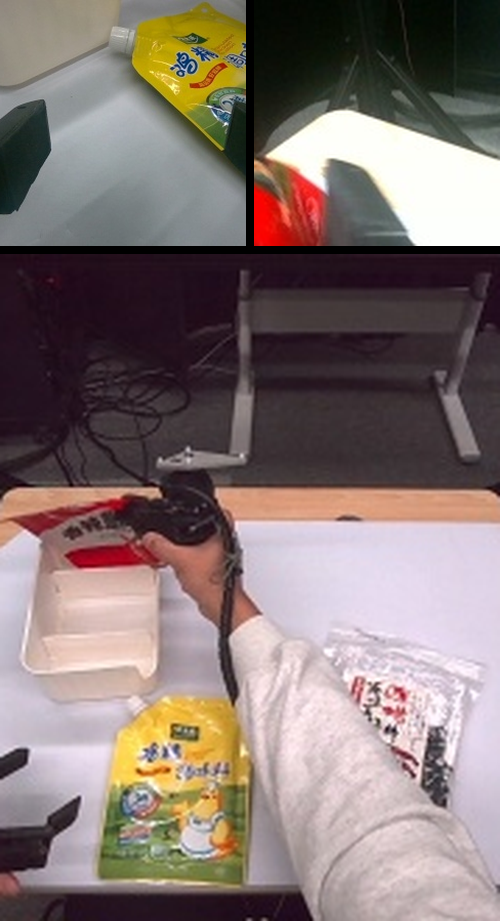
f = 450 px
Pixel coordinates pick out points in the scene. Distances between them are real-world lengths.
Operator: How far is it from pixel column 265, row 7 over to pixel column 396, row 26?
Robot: 1.4 feet
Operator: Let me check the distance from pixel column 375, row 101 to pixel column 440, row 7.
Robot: 1.0 feet
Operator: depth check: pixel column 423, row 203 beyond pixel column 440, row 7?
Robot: no
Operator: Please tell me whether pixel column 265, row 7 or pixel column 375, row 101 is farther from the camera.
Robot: pixel column 375, row 101
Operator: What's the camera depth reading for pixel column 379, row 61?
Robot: 4.2 feet
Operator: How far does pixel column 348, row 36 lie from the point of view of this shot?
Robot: 4.1 feet
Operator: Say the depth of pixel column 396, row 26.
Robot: 4.3 feet
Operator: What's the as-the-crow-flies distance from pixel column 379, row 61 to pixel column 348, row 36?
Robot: 0.4 feet
